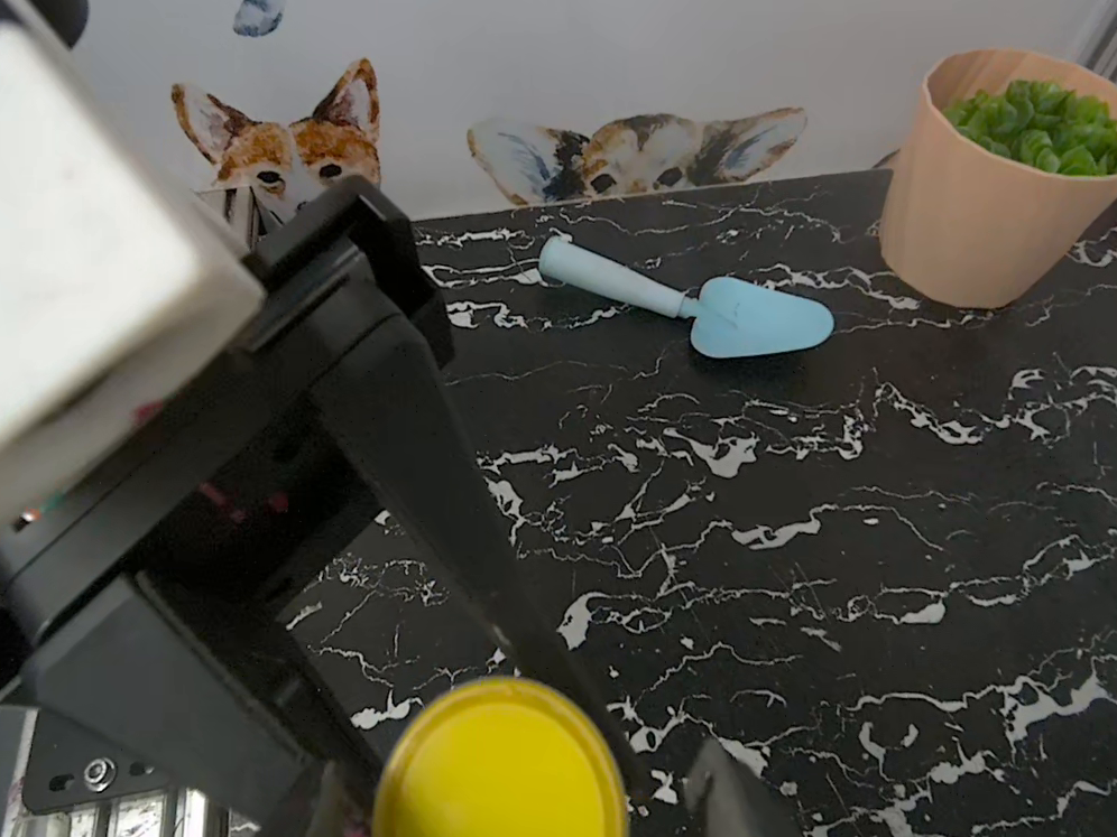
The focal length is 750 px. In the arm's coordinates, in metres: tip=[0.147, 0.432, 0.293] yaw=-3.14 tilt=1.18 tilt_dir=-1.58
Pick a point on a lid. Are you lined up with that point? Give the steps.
Lid: pixel (499, 831)
Where the gripper would land if it went straight down: (531, 801)
Gap right in the picture ≈ -0.004 m
Gap up in the picture ≈ -0.005 m
Picture right, in the arm's axes = (cos(yaw), sin(yaw)) = (cos(-3.14), sin(-3.14)) = (-1.000, -0.002)
Picture up, in the arm's axes = (-sin(yaw), cos(yaw)) = (0.002, -1.000)
Move = gap right × picture right + gap up × picture up = -0.004 × (-1.000, -0.002) + (-0.005) × (0.002, -1.000) = (0.004, 0.005) m
Target = tip + move = (0.147, 0.432) + (0.004, 0.005) = (0.151, 0.437) m
Distance to move = √(0.004² + 0.005²) = 0.006 m
Lined up (within 0.02 m)? 0.006 < 0.02, so yes
